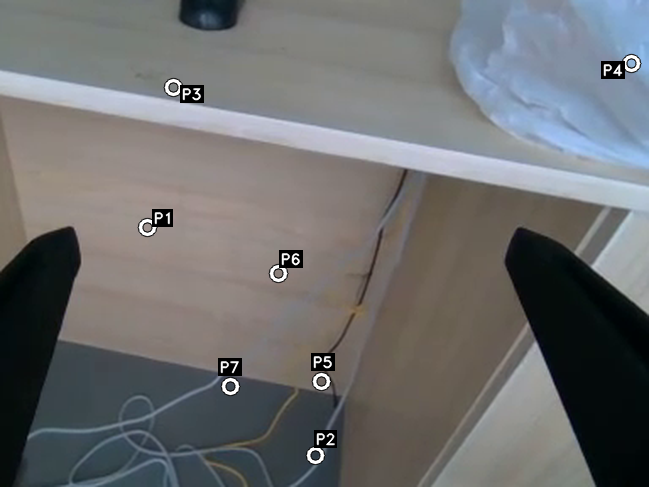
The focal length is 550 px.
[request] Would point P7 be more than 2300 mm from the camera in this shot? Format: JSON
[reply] {"value": false}
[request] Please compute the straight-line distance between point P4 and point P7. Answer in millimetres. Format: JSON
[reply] {"value_mm": 1073}
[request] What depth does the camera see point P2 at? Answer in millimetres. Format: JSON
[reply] {"value_mm": 1168}
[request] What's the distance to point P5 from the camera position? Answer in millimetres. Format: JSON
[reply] {"value_mm": 1254}
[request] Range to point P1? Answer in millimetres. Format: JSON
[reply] {"value_mm": 1014}
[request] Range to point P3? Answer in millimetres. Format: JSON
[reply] {"value_mm": 378}
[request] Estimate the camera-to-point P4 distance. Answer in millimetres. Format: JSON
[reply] {"value_mm": 344}
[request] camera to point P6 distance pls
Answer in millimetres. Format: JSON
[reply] {"value_mm": 1072}
